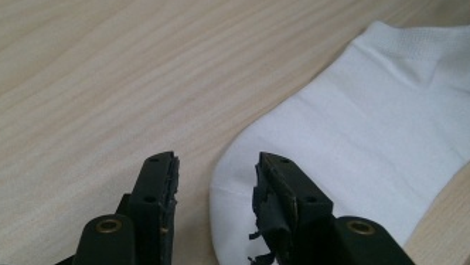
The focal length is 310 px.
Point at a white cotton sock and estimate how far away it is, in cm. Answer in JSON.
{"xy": [381, 129], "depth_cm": 15.6}
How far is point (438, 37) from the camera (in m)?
0.188
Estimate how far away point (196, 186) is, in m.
0.133
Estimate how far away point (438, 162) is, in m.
0.153
